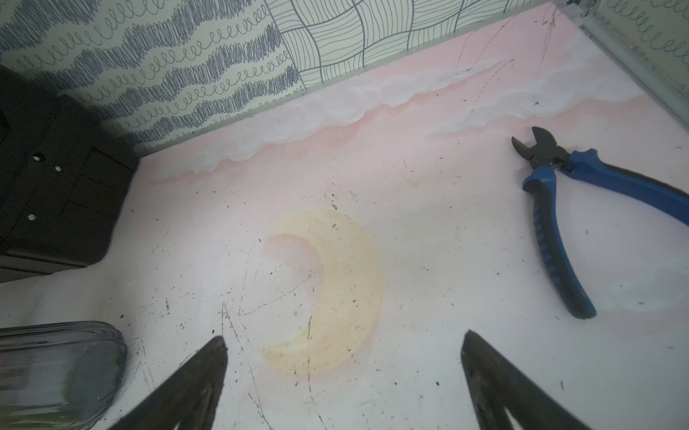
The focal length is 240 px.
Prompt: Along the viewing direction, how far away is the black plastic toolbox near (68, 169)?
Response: 314 mm.

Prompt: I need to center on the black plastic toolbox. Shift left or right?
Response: Left.

